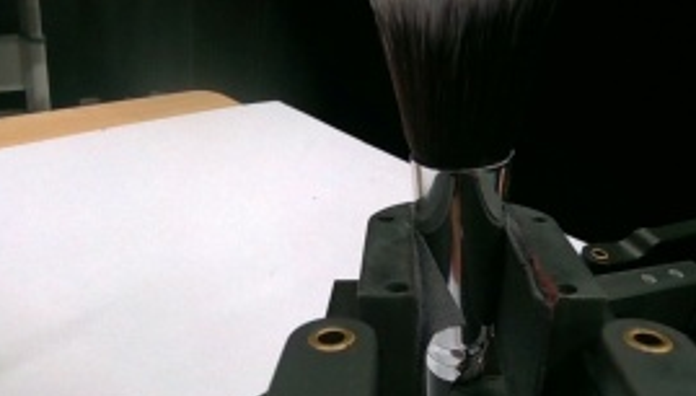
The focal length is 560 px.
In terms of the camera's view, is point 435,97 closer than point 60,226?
Yes

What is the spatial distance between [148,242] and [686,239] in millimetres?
293

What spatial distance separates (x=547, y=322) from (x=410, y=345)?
0.75 inches

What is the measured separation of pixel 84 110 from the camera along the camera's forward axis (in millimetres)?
556

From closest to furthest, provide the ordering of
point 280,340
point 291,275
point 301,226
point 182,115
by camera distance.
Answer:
point 280,340, point 291,275, point 301,226, point 182,115

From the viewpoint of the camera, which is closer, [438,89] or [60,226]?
[438,89]

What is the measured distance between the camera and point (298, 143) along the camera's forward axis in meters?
0.523

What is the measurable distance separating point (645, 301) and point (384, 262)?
9.2 centimetres

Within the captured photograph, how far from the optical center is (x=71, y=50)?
1857 millimetres

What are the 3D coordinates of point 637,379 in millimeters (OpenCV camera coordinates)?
(32, 20, 58)

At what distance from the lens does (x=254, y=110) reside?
58.2 cm

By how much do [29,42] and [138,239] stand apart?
149.3 centimetres

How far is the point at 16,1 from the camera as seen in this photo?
157.1 centimetres

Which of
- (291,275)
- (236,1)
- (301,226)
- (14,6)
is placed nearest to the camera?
(291,275)

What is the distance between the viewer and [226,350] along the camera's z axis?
0.279 m

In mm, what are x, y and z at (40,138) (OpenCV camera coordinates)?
(-247, -47, 480)

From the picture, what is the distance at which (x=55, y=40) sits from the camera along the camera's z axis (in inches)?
67.10

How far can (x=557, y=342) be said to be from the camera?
7.0cm

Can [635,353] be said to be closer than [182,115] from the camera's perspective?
Yes

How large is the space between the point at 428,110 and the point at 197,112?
1.624 ft

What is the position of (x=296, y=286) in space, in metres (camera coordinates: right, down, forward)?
(-0.030, 0.052, 0.334)

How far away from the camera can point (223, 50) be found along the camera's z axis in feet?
4.885
